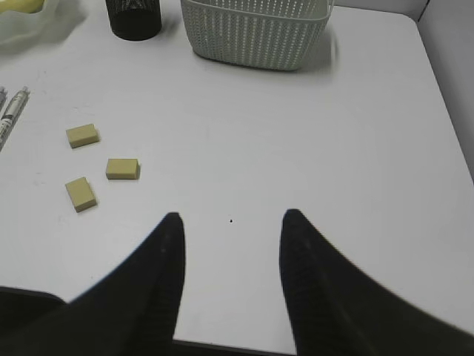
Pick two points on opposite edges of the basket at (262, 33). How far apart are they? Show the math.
True span: about 17.6 cm
Edge pixels: (187, 35), (319, 35)
Apparent span = 319 - 187 = 132 px
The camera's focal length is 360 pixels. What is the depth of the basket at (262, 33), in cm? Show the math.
Distance = focal length * true span / apparent span = 360 * 17.6 / 132 = 48.0 cm
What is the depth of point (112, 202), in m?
0.373
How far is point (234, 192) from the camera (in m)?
0.390
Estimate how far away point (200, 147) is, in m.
0.424
